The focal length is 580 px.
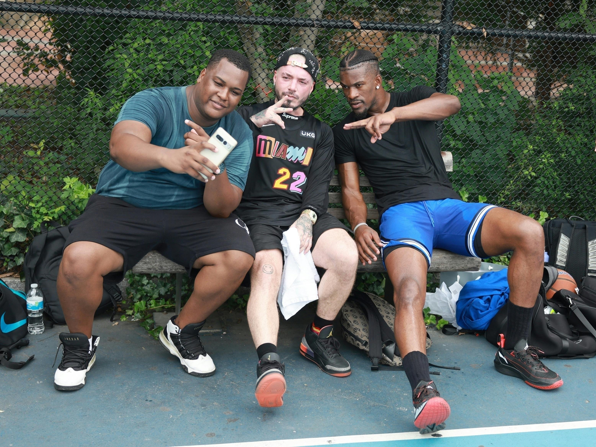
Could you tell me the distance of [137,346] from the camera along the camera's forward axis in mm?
3445

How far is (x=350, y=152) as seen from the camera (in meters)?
3.75

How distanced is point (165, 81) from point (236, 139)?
4.06 ft

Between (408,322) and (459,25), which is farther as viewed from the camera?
(459,25)

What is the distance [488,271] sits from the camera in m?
4.13

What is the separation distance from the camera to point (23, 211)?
158 inches

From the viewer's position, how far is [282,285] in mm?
3161

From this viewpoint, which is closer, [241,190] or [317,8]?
[241,190]

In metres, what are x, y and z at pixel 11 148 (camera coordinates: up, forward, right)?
(0.54, 4.24, -2.07)

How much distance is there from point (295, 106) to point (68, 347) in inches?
72.0

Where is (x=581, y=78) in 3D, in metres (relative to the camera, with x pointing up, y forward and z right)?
(1.21, 4.79, 2.36)

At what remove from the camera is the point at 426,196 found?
11.8ft

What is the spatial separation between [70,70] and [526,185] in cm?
377

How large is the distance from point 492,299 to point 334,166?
4.34 feet

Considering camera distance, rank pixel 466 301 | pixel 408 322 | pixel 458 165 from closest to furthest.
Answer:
1. pixel 408 322
2. pixel 466 301
3. pixel 458 165

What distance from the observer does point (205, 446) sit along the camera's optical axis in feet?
8.16

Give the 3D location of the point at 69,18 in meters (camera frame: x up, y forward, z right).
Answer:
(1.56, 4.46, -1.74)

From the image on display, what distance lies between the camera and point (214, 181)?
2.91m

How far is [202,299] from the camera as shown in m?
3.05

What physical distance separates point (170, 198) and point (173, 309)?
110 cm

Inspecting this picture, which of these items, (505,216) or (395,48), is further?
(395,48)

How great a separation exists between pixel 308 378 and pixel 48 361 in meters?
1.42

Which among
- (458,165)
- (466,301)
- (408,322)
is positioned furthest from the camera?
(458,165)
